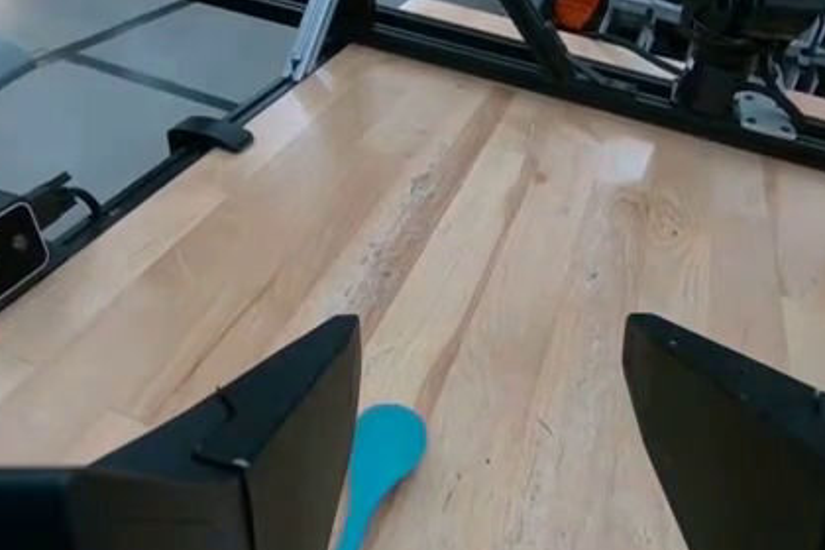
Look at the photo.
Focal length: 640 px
Input: How much should the end effector move right or left, up or down, and forward or back to get to the teal spoon (millimeters)?
Output: 29 millimetres left, 144 millimetres down, 147 millimetres forward
